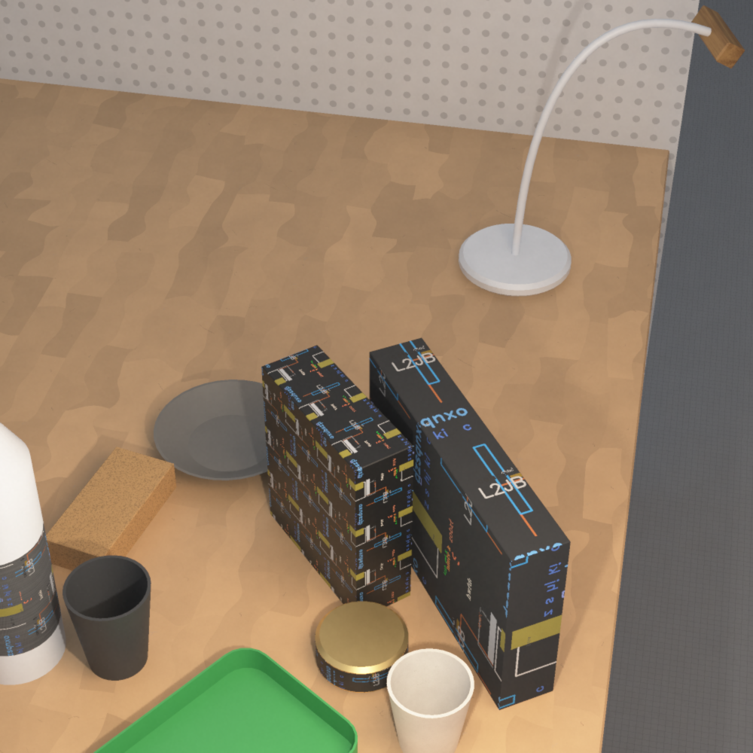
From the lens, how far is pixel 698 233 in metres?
3.08

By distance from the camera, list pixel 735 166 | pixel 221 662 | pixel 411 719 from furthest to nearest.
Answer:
pixel 735 166, pixel 221 662, pixel 411 719

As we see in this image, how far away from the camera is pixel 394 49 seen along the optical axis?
82.17 inches

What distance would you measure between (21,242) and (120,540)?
0.57 m

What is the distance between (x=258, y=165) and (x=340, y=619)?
0.83m

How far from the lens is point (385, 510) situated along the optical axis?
139.1 centimetres

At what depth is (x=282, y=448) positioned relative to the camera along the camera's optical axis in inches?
57.95

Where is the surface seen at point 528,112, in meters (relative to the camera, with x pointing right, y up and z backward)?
(0.207, 0.358, -2.107)

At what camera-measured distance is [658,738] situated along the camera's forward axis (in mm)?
2149

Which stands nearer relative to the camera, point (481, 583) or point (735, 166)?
point (481, 583)

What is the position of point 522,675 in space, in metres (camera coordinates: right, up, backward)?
(0.128, -0.262, -1.364)

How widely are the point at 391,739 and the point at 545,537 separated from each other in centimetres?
23.8

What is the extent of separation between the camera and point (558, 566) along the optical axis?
4.228 feet

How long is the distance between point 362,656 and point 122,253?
730 mm

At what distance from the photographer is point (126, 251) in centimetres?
191.8

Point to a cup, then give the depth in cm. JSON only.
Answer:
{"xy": [429, 694], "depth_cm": 136.0}

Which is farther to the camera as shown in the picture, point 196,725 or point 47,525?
point 47,525

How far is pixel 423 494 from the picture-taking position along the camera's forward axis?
142.3 cm
